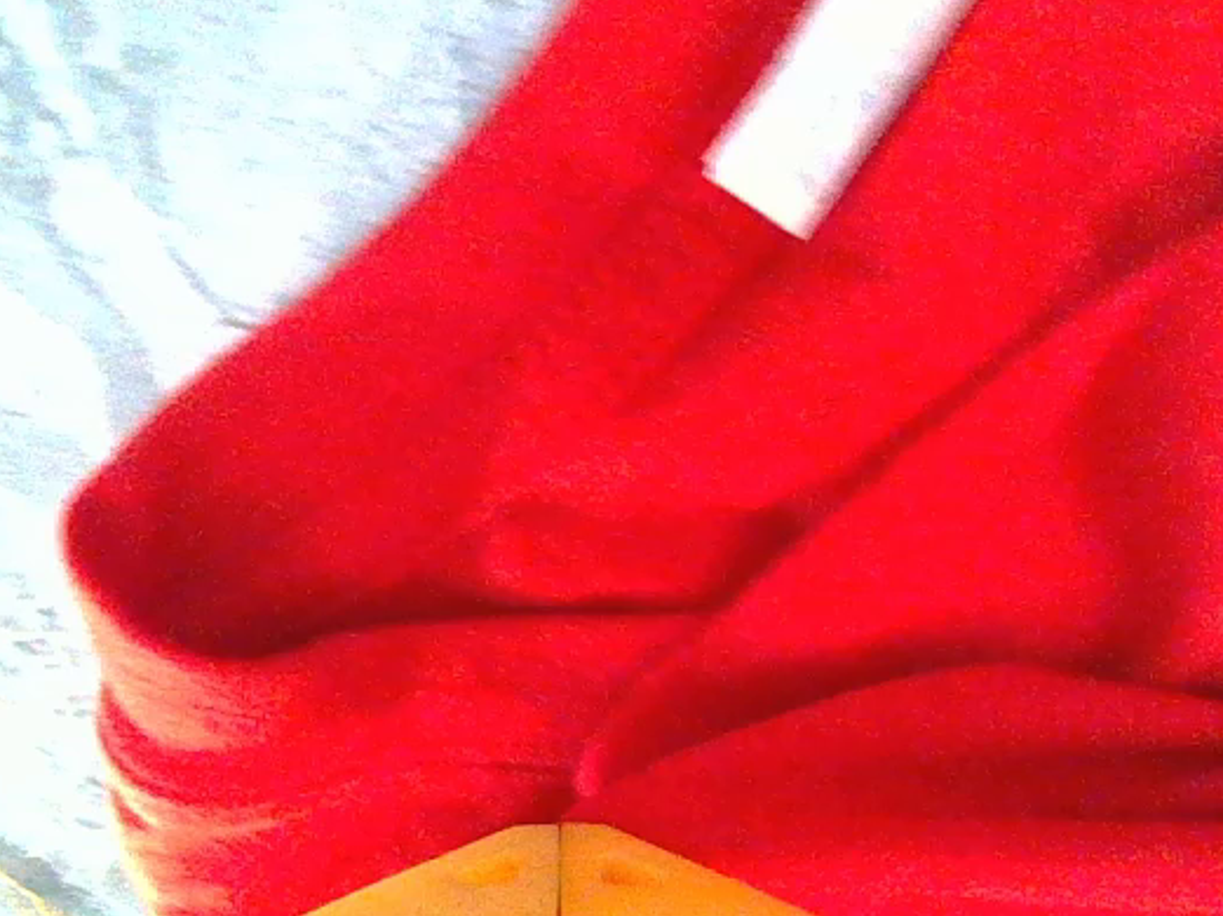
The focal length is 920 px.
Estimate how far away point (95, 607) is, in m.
0.096
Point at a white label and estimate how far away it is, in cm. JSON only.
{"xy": [841, 85], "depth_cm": 8.4}
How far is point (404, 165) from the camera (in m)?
0.089
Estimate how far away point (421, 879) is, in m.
0.077
